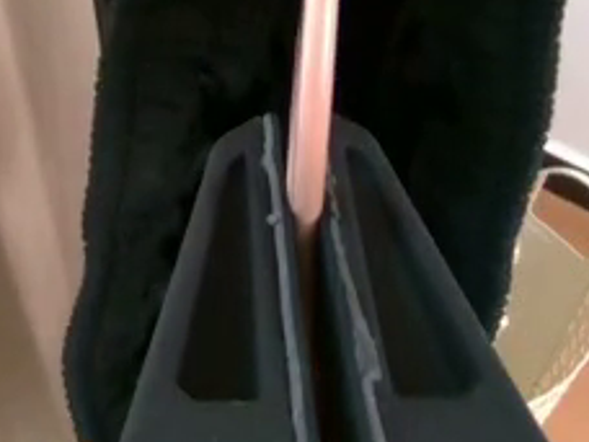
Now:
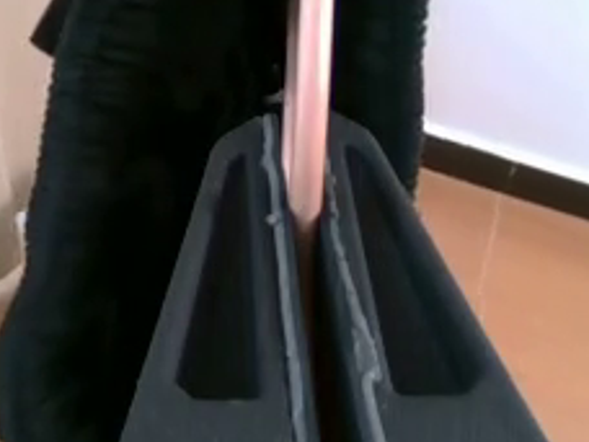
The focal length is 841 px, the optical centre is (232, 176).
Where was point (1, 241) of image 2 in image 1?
hidden
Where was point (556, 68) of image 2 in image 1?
out of view
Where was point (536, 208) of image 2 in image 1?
out of view
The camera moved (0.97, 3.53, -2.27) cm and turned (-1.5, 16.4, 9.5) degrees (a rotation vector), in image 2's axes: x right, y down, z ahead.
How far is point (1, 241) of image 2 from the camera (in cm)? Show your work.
In image 1: hidden, so can't triangulate
Depth by eye ≈ 134.9 cm
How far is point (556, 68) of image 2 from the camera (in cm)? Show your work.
In image 1: out of view, so can't triangulate
Depth by eye ≈ 146.2 cm
